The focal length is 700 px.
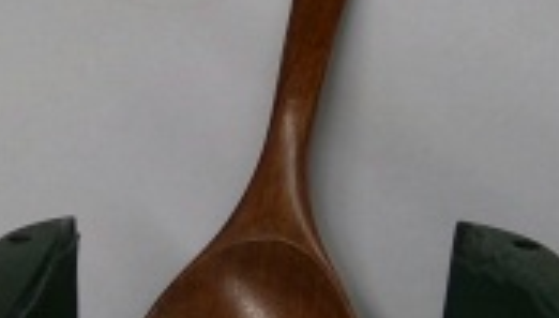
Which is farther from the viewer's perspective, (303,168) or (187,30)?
(187,30)

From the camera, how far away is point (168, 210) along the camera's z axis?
0.141m

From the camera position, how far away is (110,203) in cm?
14.3

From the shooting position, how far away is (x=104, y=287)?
133 millimetres

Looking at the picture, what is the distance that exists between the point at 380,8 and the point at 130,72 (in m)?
0.059

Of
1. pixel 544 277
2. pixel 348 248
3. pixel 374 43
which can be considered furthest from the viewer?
pixel 374 43

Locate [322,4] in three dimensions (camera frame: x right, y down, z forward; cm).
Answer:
(0.9, -3.4, 15.9)

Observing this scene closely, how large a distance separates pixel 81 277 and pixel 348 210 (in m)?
0.054

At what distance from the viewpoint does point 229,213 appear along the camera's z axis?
13.9 cm

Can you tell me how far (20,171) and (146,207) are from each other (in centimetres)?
3.2

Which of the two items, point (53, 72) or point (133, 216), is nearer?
point (133, 216)

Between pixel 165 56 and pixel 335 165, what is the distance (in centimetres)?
5.0

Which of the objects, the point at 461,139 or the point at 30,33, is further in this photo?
the point at 30,33

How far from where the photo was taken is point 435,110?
0.147m

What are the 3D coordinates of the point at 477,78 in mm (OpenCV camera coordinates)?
(39, -16, 150)

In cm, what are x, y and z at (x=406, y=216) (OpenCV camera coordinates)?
(2.3, 1.1, 13.5)

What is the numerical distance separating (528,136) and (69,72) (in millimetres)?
102

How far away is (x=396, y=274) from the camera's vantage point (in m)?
0.128

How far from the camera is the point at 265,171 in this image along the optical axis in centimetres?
13.4

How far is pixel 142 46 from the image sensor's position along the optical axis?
0.544 feet

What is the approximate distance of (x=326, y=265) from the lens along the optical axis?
4.02 inches

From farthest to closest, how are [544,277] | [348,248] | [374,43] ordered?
[374,43], [348,248], [544,277]

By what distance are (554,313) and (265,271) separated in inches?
1.63
